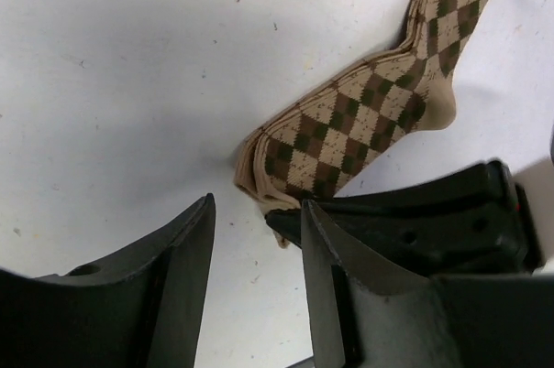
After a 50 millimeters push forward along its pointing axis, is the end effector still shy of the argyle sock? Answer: Yes.
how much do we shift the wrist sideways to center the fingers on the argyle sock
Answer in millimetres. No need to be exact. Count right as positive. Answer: 89
